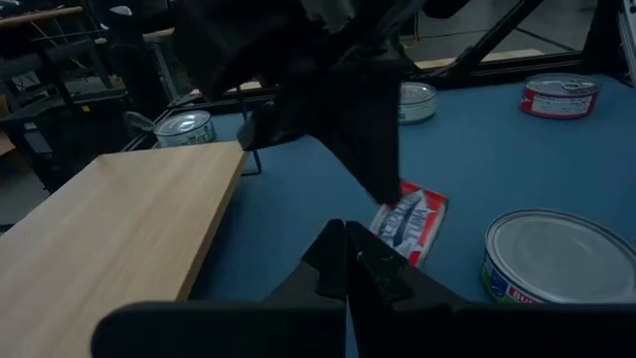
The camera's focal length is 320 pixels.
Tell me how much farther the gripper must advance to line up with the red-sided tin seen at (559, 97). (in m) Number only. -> 0.313
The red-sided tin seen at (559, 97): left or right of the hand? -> right
